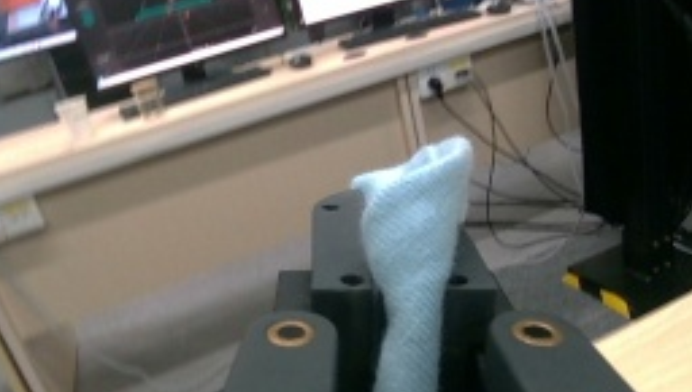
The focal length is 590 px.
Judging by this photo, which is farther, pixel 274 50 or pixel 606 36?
pixel 274 50

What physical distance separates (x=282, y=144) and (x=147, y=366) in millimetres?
886

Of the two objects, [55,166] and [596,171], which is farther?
[596,171]

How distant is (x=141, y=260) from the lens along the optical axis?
150.3 cm

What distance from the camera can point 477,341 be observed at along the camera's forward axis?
8.5cm

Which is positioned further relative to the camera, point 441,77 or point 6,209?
point 441,77

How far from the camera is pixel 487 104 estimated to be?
69.51 inches

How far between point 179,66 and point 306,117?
518mm

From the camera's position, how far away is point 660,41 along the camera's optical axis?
4.582 feet

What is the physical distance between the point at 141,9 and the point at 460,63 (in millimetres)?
957

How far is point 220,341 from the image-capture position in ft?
6.292

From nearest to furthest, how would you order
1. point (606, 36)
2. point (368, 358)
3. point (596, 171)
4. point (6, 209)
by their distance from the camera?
point (368, 358) → point (6, 209) → point (606, 36) → point (596, 171)

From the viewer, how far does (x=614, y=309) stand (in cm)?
159.4

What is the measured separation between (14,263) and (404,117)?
1084 millimetres

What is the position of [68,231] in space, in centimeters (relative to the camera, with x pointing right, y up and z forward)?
(-67.7, -8.6, 141.1)

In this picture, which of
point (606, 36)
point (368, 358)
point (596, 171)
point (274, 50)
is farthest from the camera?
point (274, 50)

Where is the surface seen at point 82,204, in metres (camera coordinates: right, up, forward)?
(-0.641, -0.020, 1.405)

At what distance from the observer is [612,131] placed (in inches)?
60.27

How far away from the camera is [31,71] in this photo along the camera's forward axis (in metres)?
4.759

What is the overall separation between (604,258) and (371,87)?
2.806 feet

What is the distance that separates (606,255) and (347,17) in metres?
1.113

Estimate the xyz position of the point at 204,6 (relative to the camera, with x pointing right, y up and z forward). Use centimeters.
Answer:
(-44.1, 58.7, 180.8)

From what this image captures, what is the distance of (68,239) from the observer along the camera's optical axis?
1.416 metres
